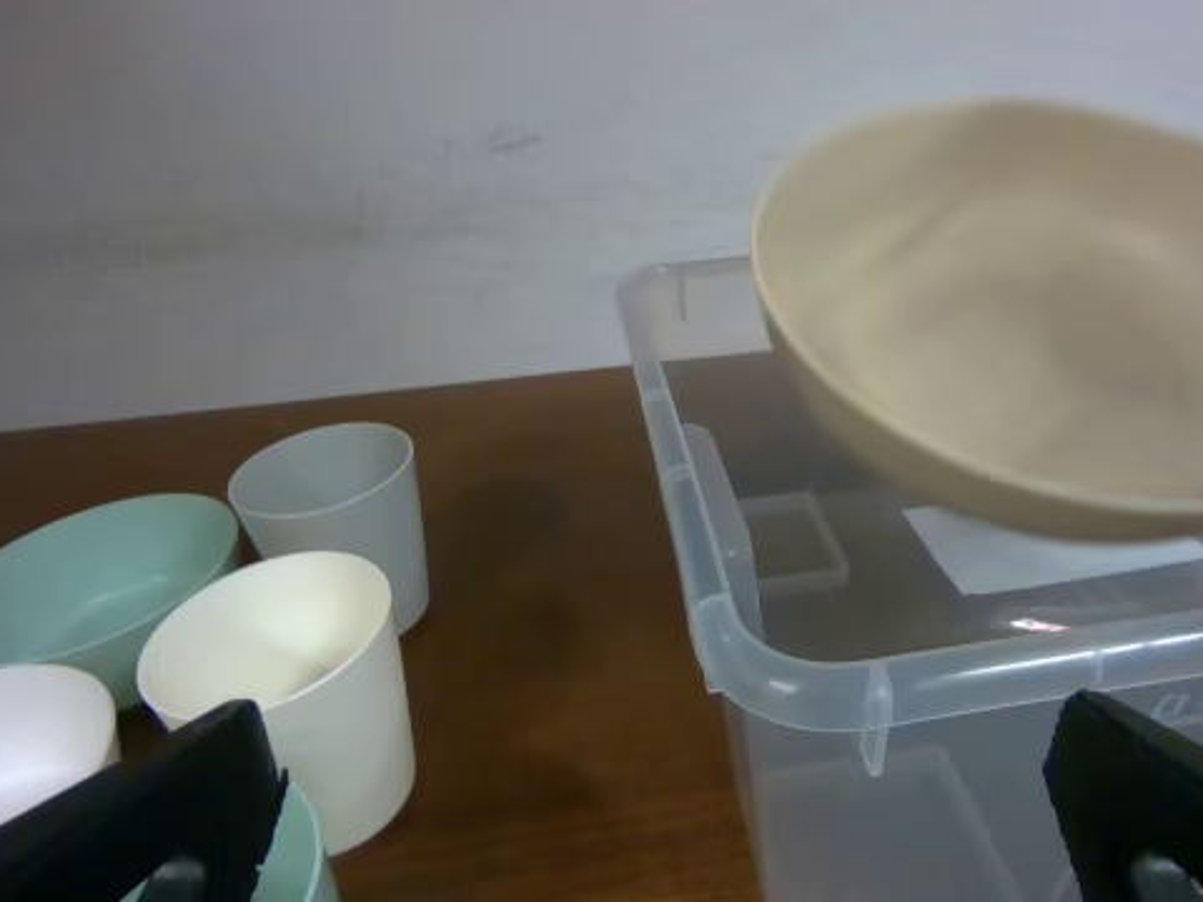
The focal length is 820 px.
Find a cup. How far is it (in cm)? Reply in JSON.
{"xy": [304, 472], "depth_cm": 36.8}
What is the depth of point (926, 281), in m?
0.306
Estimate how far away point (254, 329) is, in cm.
58.1
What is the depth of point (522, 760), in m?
0.308
